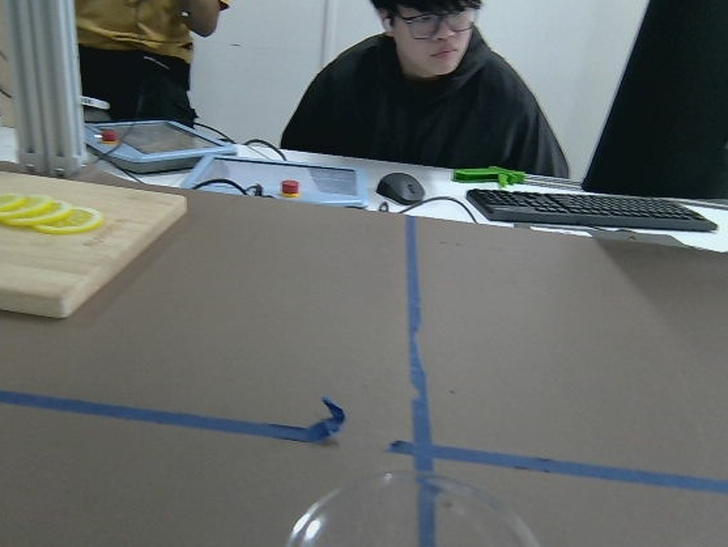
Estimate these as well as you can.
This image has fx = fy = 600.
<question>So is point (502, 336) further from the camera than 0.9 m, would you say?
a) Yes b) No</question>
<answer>b</answer>
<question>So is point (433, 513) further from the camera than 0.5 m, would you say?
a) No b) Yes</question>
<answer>a</answer>
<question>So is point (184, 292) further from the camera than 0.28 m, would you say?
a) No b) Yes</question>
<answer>b</answer>
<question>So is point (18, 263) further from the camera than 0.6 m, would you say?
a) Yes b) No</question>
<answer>b</answer>
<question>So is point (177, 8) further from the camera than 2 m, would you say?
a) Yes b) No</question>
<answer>b</answer>
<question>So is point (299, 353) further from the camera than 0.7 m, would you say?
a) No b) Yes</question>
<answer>a</answer>
